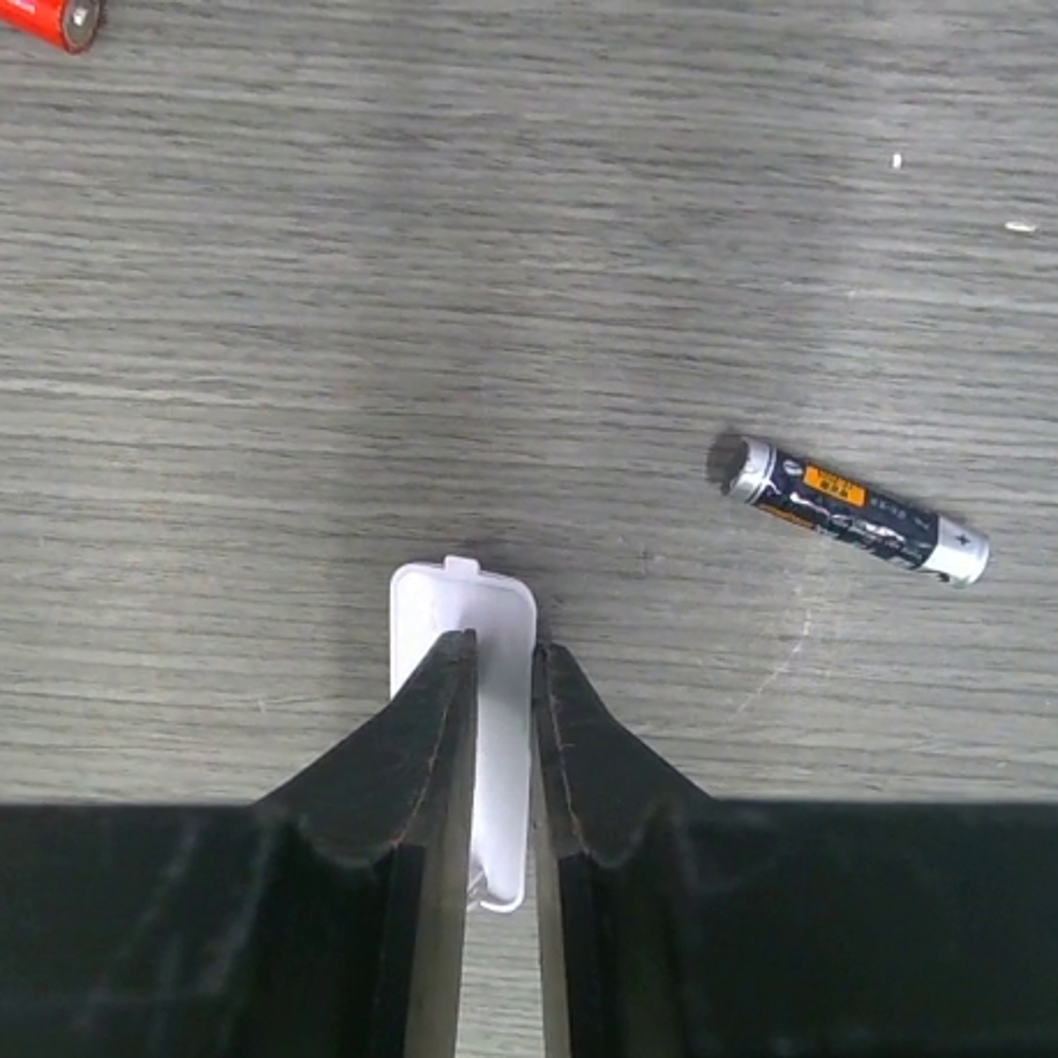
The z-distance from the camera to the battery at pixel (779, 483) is 14 cm.
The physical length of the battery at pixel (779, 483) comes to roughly 5 cm.
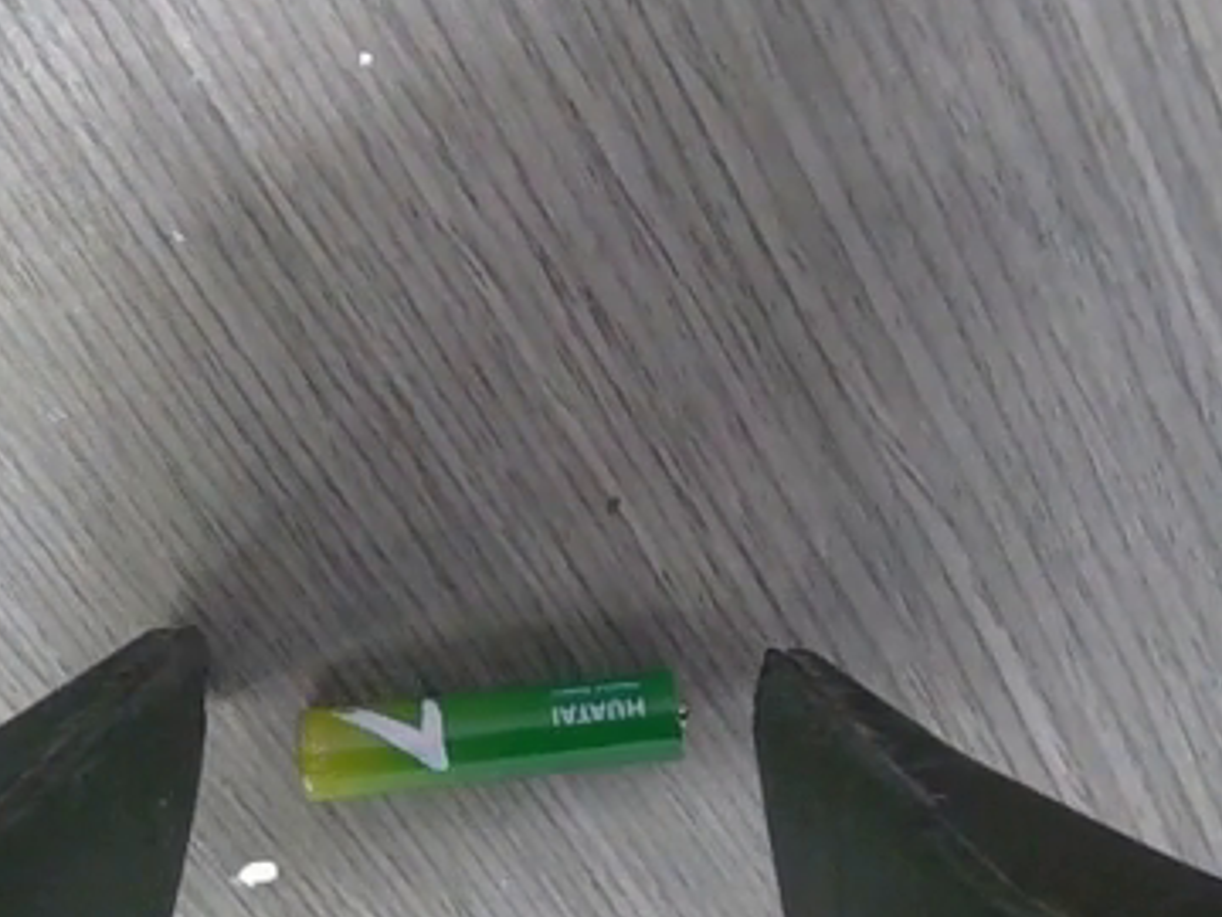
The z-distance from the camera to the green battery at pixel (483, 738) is 15 cm.
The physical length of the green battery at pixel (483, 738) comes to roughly 4 cm.
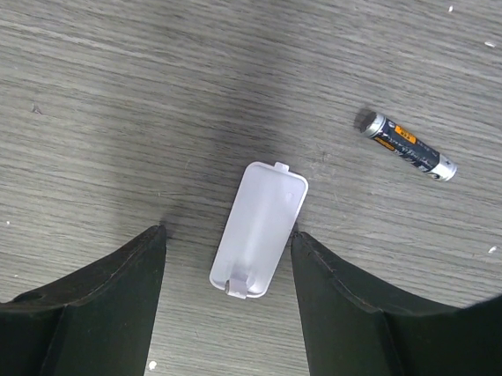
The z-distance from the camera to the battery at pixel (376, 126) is 13 cm.
